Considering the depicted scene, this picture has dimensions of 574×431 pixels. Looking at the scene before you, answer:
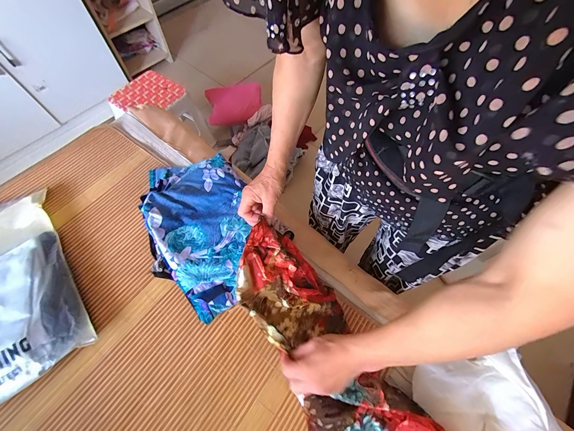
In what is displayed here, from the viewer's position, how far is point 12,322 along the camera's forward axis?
1.434ft

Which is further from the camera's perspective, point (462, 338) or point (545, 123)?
point (462, 338)

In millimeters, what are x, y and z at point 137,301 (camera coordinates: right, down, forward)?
(-299, 173, 503)

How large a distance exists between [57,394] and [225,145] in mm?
1129

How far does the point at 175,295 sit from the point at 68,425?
0.249m

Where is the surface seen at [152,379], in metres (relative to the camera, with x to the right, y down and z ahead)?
(-0.241, 0.293, 0.449)

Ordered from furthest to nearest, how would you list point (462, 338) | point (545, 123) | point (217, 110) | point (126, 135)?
point (217, 110)
point (126, 135)
point (462, 338)
point (545, 123)

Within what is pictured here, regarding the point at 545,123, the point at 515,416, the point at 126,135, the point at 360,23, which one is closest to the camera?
the point at 545,123

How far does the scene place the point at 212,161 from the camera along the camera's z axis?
0.633 metres

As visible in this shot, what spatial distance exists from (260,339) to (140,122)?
0.662 m

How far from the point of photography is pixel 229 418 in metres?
0.431

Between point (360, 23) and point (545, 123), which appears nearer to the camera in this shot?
point (545, 123)

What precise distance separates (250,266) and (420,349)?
10.81 inches

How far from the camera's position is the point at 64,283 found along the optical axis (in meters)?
0.485

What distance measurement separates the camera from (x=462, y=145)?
5.73 inches

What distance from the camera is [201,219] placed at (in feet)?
1.794

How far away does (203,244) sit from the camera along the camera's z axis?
1.698ft

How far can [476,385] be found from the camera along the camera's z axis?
41.6 cm

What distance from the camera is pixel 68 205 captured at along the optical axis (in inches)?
23.44

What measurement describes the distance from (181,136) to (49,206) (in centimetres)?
34.9

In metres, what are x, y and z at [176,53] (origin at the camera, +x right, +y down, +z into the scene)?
(-0.714, -1.044, 1.612)

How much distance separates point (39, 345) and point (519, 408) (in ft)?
2.605
